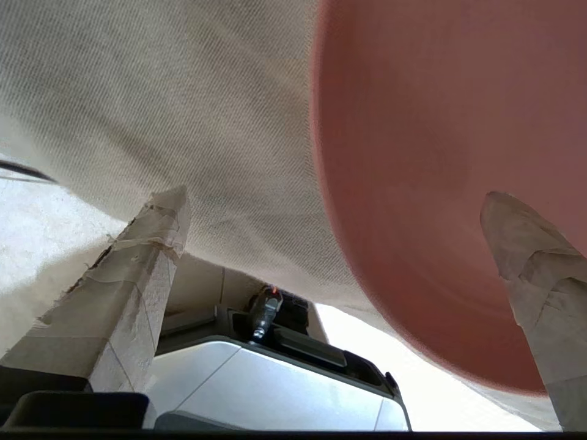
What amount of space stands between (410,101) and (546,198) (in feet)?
0.19

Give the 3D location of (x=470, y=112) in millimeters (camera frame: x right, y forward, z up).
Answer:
(51, 112, 31)

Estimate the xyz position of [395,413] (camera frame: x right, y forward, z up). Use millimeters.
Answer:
(118, 448, -223)

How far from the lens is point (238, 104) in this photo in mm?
114

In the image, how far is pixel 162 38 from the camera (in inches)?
4.29

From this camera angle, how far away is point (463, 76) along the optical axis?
0.357 ft

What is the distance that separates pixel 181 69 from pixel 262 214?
0.05 meters

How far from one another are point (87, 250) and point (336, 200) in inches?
22.29

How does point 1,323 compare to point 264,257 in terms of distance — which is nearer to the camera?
point 264,257

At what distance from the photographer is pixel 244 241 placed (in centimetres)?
14.0

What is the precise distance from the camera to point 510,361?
0.13 metres

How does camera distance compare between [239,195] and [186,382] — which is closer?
[239,195]

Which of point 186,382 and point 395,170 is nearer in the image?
point 395,170

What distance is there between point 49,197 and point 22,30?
519mm

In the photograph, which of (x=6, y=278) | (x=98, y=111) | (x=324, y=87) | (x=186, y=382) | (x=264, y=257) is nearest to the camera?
(x=324, y=87)

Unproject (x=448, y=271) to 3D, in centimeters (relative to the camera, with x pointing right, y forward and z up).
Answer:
(5.0, 12.5, -1.7)

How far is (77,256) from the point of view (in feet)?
1.90

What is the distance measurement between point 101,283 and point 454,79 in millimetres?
103

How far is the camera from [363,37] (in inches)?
3.87

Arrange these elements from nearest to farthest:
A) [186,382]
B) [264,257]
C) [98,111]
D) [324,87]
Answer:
[324,87] → [98,111] → [264,257] → [186,382]

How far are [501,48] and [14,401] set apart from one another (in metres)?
0.14

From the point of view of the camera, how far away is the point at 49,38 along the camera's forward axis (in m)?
0.11

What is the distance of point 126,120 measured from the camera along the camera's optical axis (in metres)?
0.12
